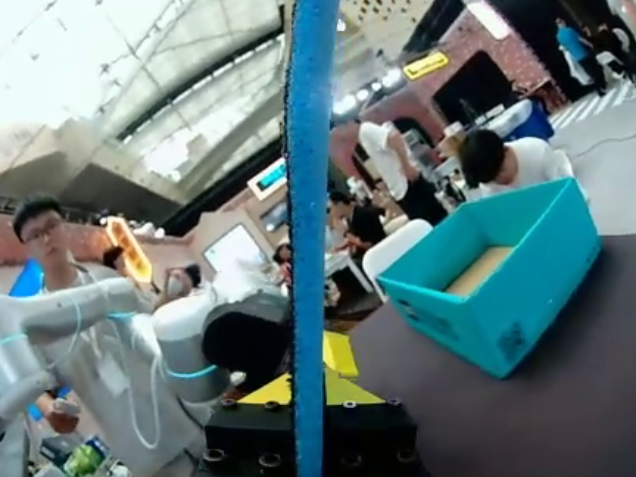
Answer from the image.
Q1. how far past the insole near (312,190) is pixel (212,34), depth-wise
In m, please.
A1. Close to 4.47 m.

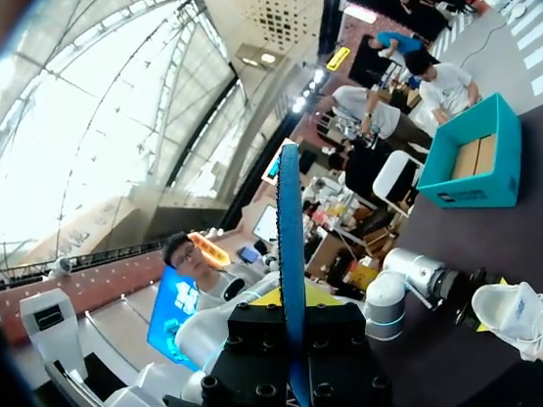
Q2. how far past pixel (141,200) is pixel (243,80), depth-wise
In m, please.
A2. Close to 1.40 m.

